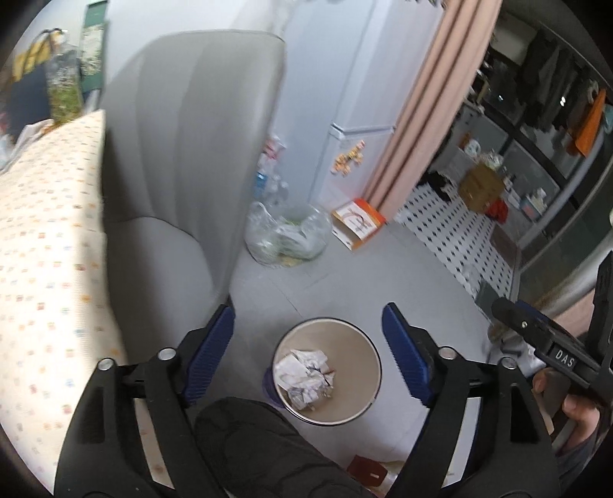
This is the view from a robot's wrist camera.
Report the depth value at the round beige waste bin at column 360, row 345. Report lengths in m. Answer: about 0.510 m
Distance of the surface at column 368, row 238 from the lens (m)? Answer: about 1.235 m
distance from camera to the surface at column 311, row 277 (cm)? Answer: about 105.7 cm
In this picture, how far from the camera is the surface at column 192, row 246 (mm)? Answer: about 507 mm
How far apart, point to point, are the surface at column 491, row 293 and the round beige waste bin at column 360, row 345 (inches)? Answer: about 57.0 in
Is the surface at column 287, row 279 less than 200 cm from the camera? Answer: yes
